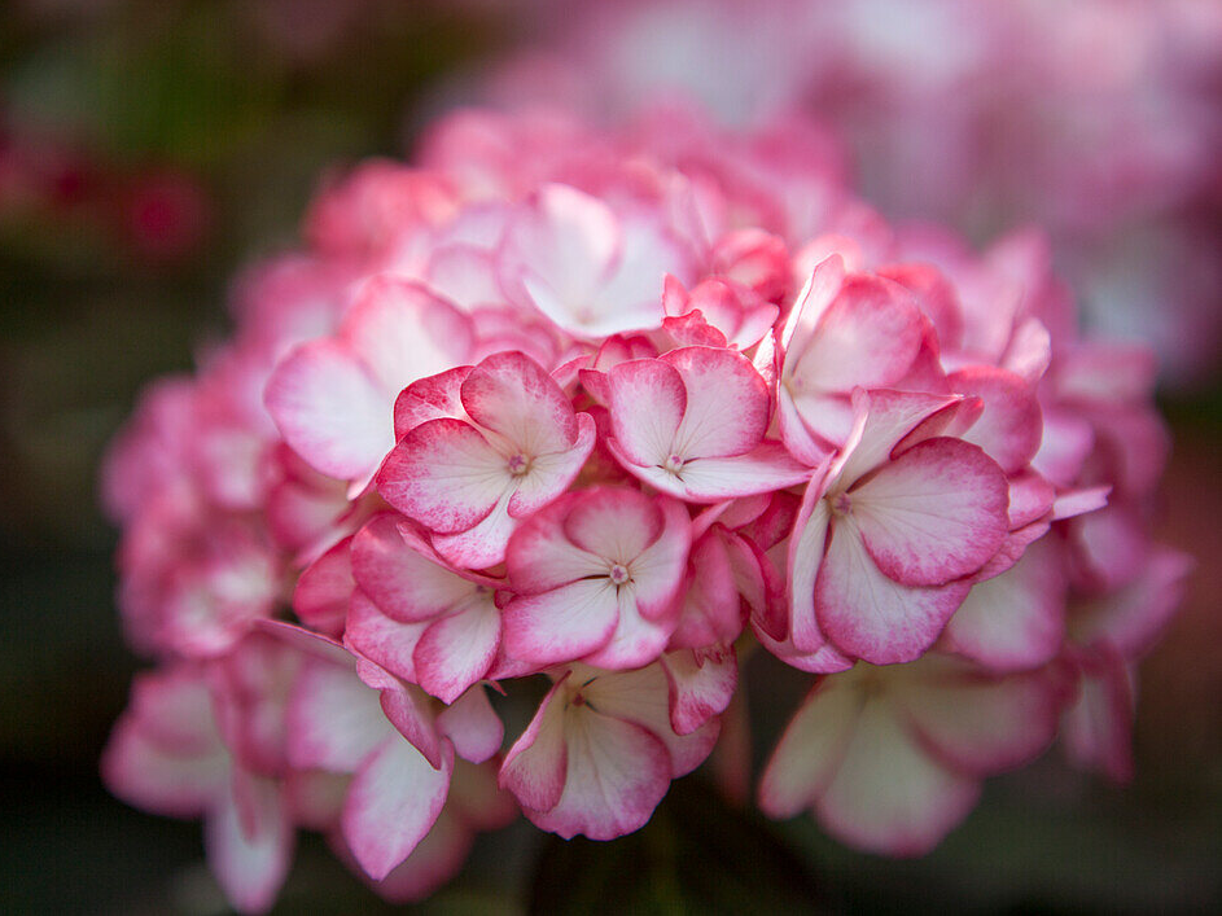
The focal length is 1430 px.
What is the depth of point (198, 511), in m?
0.25
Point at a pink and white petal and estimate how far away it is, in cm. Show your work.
Position in the image: (984, 718)
Edge pixels: (906, 718), (1059, 717)
Size in the image = √((1059 − 906)² + (718 − 717)²) = 153 px
True size ≈ 2.4 cm
Depth = focal length × true size ÷ size in the image = 1430 × 2.4 ÷ 153 = 22.4 cm
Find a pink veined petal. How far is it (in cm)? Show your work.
Position in the image: (806, 565)
Edge pixels: (798, 649), (823, 464)
Size in the image = √((823 − 798)² + (649 − 464)²) = 187 px
True size ≈ 2.5 cm
Depth = focal length × true size ÷ size in the image = 1430 × 2.5 ÷ 187 = 19.1 cm
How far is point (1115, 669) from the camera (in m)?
0.23
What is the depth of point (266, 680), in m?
0.23
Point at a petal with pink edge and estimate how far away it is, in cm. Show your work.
Position in the image: (877, 604)
Edge pixels: (820, 572), (936, 638)
Size in the image = √((936 − 820)² + (638 − 572)²) = 133 px
True size ≈ 1.8 cm
Depth = focal length × true size ÷ size in the image = 1430 × 1.8 ÷ 133 = 19.4 cm
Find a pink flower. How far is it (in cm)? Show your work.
Position in the image: (484, 452)
Edge pixels: (415, 518), (555, 385)
Size in the image = √((555 − 415)² + (518 − 385)²) = 193 px
True size ≈ 2.7 cm
Depth = focal length × true size ÷ size in the image = 1430 × 2.7 ÷ 193 = 20.0 cm
